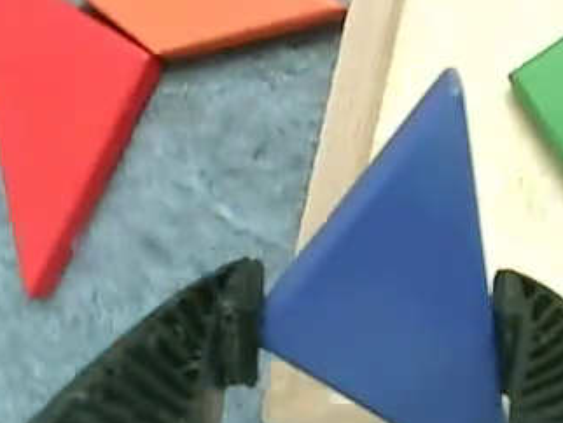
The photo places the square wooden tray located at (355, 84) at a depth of 17.5 cm.
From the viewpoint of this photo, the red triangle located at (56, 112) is 20.3 cm away.
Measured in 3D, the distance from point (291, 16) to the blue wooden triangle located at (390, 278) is 8.8 cm.
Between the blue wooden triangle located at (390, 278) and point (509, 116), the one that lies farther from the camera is point (509, 116).
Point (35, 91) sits 20.5 cm from the camera.
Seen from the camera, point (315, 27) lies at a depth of 18.6 cm.
